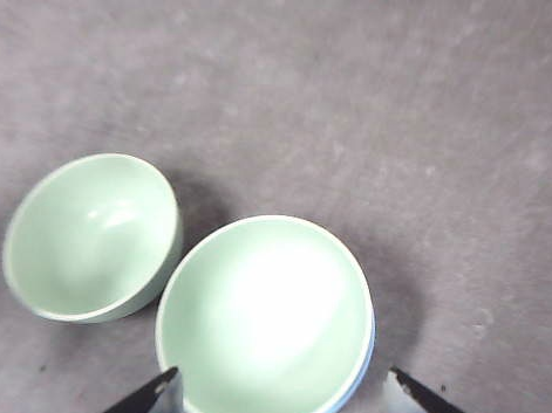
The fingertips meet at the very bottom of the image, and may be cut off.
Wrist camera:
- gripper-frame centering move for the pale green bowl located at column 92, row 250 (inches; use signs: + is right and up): (-6.3, -2.5)
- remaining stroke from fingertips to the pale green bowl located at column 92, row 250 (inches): 12.3
